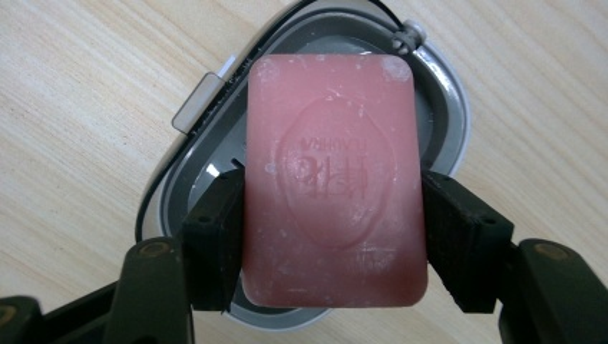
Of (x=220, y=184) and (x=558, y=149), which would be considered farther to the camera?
(x=558, y=149)

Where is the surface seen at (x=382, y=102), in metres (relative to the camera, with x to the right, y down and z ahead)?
(0.022, -0.019, 0.087)

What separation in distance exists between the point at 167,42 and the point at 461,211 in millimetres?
146

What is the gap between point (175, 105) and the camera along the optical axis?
0.15 meters

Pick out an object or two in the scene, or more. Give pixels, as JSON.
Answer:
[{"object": "open grey soap case", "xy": [443, 101]}]

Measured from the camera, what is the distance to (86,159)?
0.520 feet

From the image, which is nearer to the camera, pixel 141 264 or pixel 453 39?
pixel 141 264

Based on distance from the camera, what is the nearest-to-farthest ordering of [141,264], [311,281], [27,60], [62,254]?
[141,264] → [311,281] → [27,60] → [62,254]

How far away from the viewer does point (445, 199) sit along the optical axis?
0.08 m

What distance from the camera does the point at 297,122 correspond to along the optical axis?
86 millimetres

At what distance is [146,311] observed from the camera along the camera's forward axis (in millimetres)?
51

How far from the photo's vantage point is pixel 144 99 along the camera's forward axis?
0.15 meters

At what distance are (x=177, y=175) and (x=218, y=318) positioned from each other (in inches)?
4.01

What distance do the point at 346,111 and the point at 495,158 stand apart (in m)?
0.12

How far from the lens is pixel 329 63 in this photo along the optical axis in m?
0.09

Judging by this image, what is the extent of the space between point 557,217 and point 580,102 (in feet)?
0.21

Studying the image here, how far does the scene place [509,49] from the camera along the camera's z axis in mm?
157

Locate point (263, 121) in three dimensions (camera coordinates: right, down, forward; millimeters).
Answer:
(-11, -14, 87)
